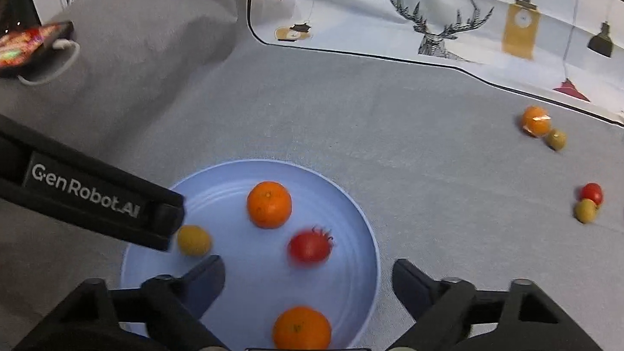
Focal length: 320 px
Prompt: Can the hand, opened 7 cm, get around the red tomato at (310, 246)?
Response: yes

Prompt: Tell me the distance from the camera to the orange at (301, 327).
Response: roughly 18.7 cm

